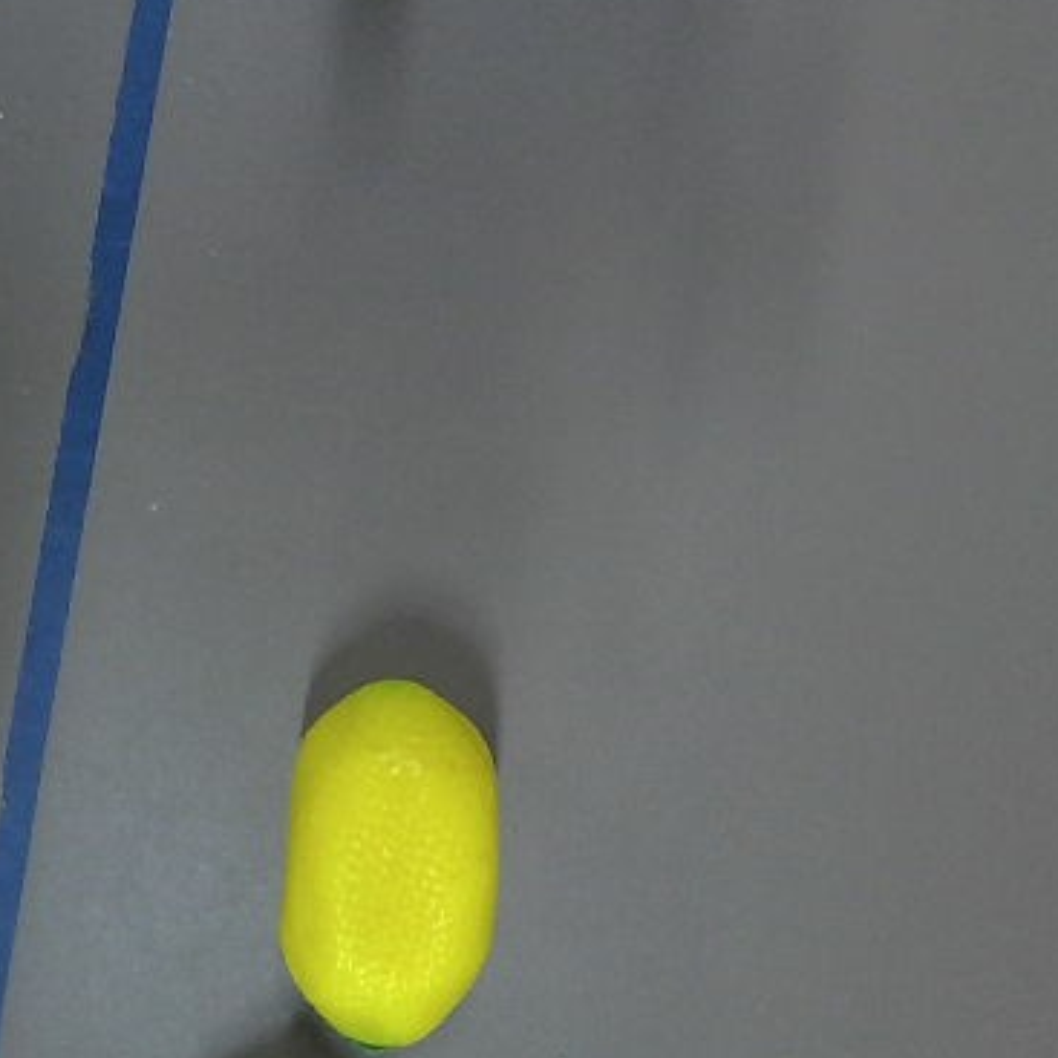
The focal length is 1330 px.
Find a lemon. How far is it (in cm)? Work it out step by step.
Pixel: (393, 834)
Edges: (290, 854), (496, 872)
Span in the image = √((496 − 290)² + (872 − 854)²) = 207 px
True span ≈ 4.9 cm
Distance = focal length × true span ÷ span in the image = 1330 × 4.9 ÷ 207 = 31.5 cm
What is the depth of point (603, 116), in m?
0.35
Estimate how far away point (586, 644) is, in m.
0.35
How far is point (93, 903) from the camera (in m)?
0.35
